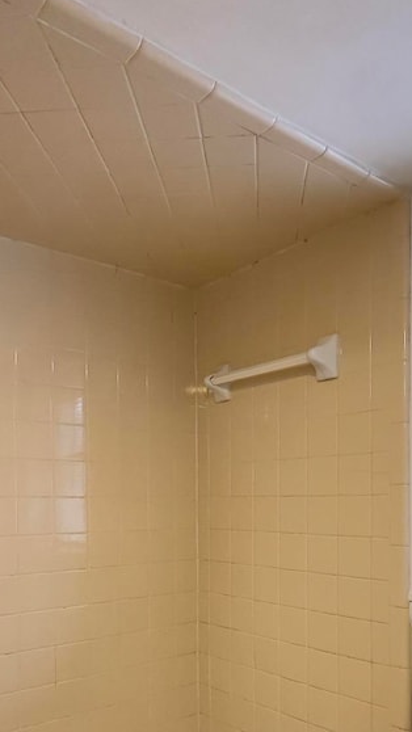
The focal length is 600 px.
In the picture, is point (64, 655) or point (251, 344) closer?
point (64, 655)

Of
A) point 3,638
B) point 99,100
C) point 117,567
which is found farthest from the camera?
point 117,567

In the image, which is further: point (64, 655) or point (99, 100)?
point (64, 655)

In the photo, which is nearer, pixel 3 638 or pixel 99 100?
pixel 99 100

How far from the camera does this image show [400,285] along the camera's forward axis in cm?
162

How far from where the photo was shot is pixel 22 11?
1.07 m

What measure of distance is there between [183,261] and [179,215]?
1.03 feet

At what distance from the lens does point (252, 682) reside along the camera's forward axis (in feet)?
5.92

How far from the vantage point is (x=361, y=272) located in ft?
5.67

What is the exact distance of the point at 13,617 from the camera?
64.6 inches

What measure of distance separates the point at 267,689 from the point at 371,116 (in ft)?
5.13

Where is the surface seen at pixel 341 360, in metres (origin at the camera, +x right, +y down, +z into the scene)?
(0.38, 0.00, 1.73)

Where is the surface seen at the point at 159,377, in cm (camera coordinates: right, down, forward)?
(-16, 6, 213)

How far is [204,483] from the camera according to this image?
2130 millimetres

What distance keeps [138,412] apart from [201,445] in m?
0.27

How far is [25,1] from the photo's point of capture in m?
1.05

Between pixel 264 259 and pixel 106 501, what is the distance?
3.01 ft

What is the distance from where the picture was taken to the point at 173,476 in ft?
6.90

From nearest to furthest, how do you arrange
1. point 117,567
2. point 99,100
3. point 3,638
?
point 99,100
point 3,638
point 117,567

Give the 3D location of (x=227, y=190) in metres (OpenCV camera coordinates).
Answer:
(0.06, -0.40, 1.62)

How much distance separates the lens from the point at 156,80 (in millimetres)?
1226

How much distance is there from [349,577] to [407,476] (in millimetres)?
331

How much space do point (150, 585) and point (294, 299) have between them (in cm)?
104
